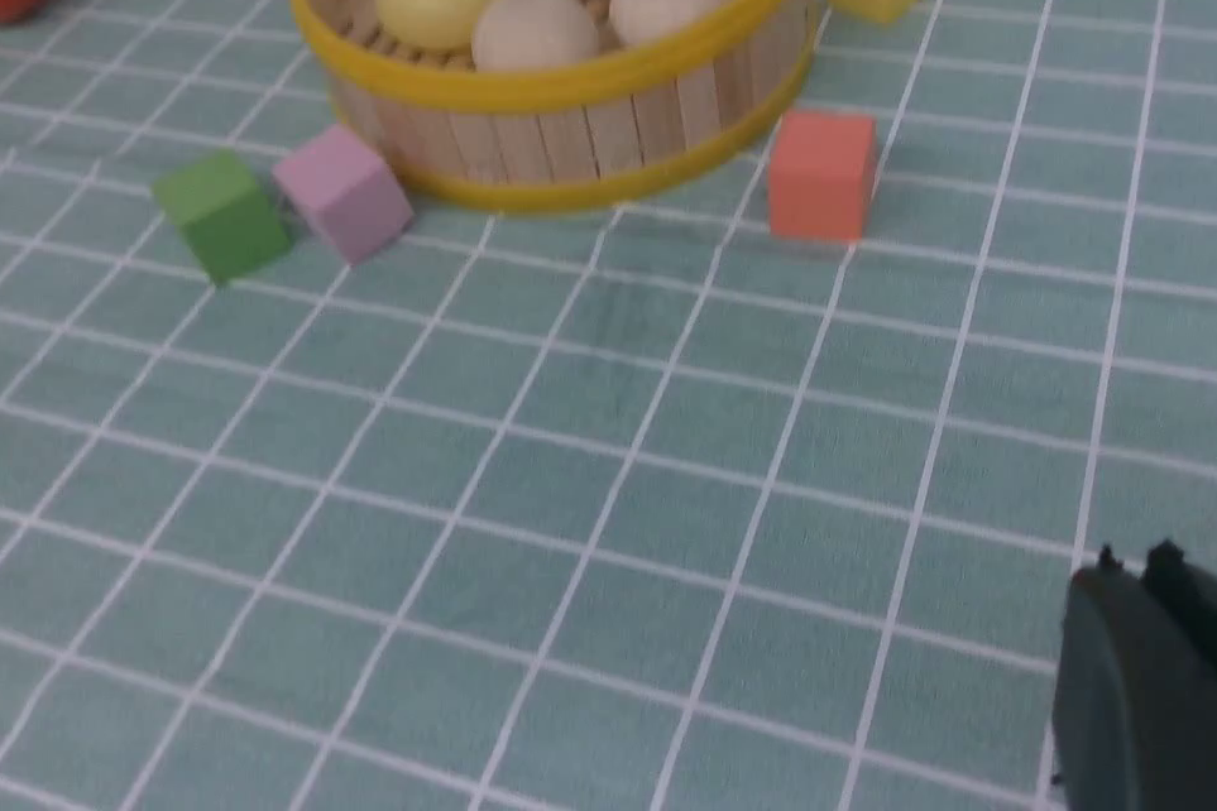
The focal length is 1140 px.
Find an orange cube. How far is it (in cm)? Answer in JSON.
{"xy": [819, 187], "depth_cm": 42.9}
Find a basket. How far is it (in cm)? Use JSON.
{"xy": [555, 139], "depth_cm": 44.9}
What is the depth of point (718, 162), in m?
0.49
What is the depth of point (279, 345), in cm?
45.2
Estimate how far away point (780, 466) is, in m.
0.38
